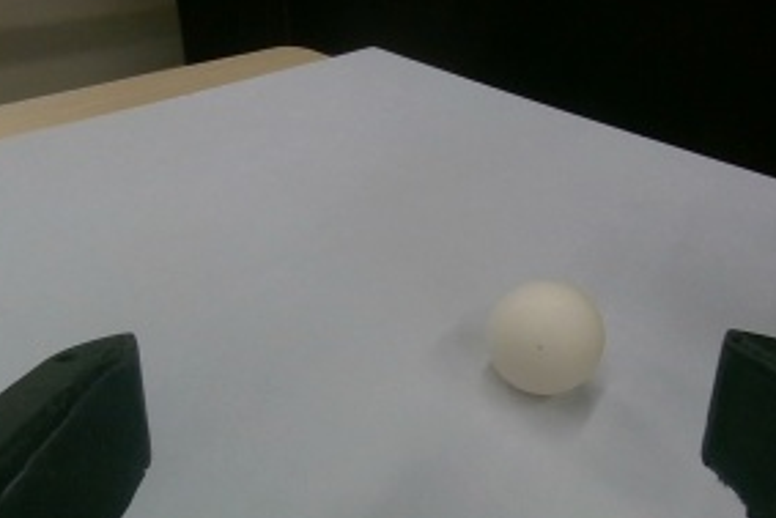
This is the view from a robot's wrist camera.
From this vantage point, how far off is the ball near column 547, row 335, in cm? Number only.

19.4

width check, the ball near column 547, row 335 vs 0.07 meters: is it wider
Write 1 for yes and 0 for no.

0

